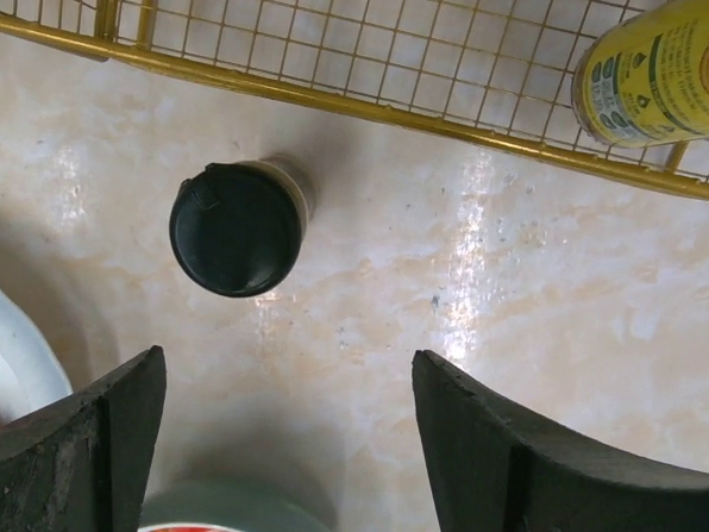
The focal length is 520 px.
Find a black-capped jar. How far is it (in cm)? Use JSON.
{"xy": [239, 229], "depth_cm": 15.4}
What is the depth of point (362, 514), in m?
0.307
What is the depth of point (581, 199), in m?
0.242
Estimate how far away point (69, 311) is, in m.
0.285
